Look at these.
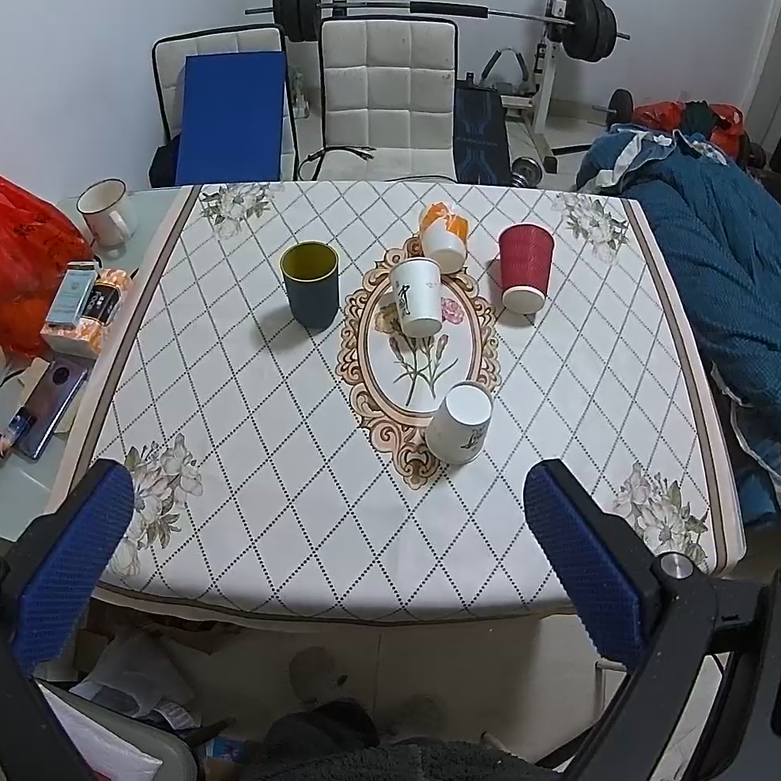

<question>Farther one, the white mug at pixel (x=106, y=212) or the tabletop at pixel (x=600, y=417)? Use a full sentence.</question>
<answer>Given the white mug at pixel (x=106, y=212) and the tabletop at pixel (x=600, y=417), the farther one from the lens is the white mug.</answer>
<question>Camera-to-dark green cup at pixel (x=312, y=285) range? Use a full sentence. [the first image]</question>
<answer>Looking through the camera, the dark green cup at pixel (x=312, y=285) is about 59.2 cm away.</answer>
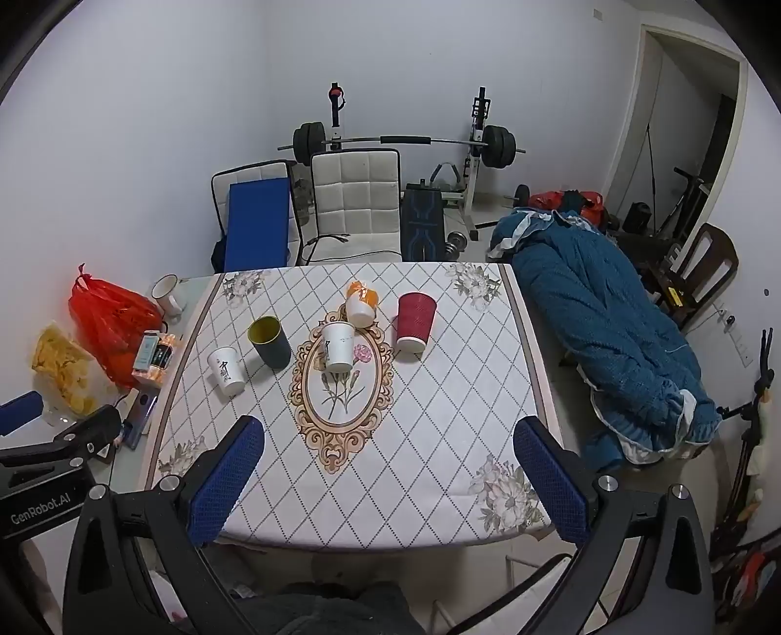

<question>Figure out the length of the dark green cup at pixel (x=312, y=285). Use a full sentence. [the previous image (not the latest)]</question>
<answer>The longest side of the dark green cup at pixel (x=312, y=285) is approximately 12.3 cm.</answer>
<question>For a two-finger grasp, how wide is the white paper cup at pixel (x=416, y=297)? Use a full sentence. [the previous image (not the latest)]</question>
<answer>In reality, the white paper cup at pixel (x=416, y=297) is 6.3 cm wide.</answer>
